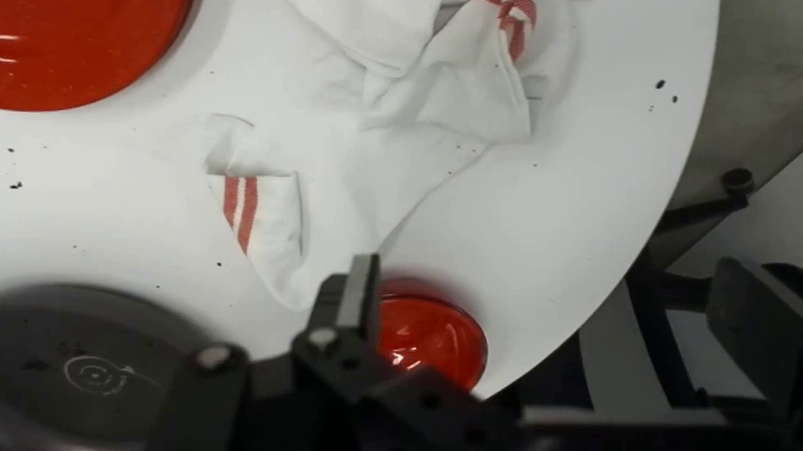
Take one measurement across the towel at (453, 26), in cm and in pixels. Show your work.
True span ≈ 17.7 cm
Endpoints: (318, 26), (572, 26)
Span in pixels = 572 − 318 = 254 px
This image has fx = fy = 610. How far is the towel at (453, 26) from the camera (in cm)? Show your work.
Distance = focal length × true span / span in pixels = 610 × 17.7 / 254 = 42.5 cm
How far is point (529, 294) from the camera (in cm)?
57.0
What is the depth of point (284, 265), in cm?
53.2
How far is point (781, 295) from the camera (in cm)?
13.8
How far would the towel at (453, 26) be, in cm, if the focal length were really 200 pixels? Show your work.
Distance = focal length × true span / span in pixels = 200 × 17.7 / 254 = 13.9 cm
